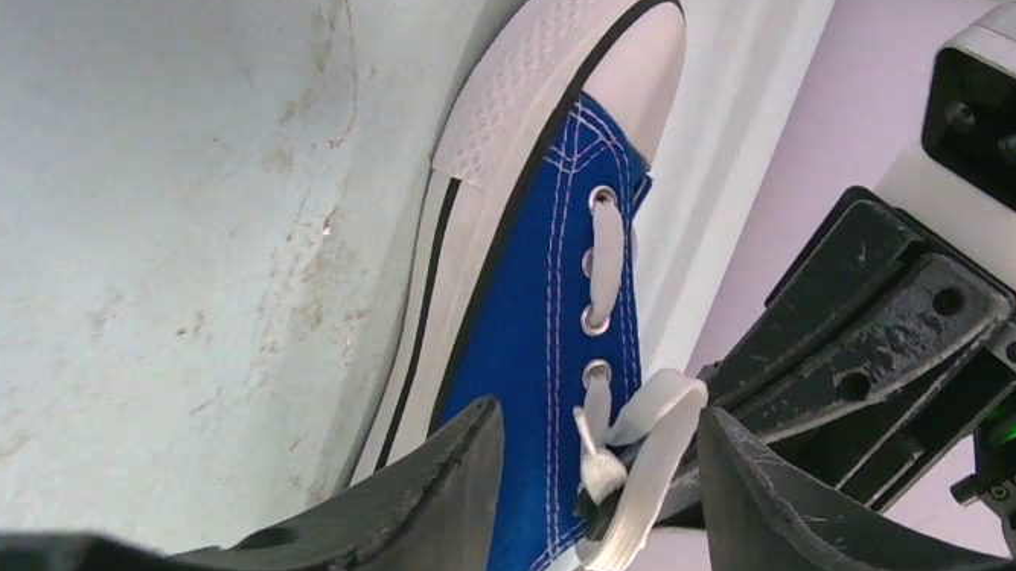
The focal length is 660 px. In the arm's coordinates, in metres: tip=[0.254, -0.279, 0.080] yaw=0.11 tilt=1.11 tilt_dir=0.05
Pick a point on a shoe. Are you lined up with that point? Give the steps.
Shoe: pixel (520, 325)
Spot straight below the gripper: (339, 310)
Gap right in the image ≈ 0.023 m
Gap up in the image ≈ -0.010 m
Image right, in the arm's axes = (cos(yaw), sin(yaw)) = (cos(0.11), sin(0.11)) = (0.994, 0.110)
Image up, in the arm's axes = (-sin(yaw), cos(yaw)) = (-0.110, 0.994)
Move = gap right × image right + gap up × image up = 0.023 × (0.994, 0.110) + (-0.010) × (-0.110, 0.994) = (0.024, -0.007) m
Target = tip + move = (0.254, -0.279) + (0.024, -0.007) = (0.278, -0.286) m
Distance to move = √(0.024² + (-0.007)²) = 0.025 m
Lined up (within 0.02 m)? 0.025 ≥ 0.02, so no
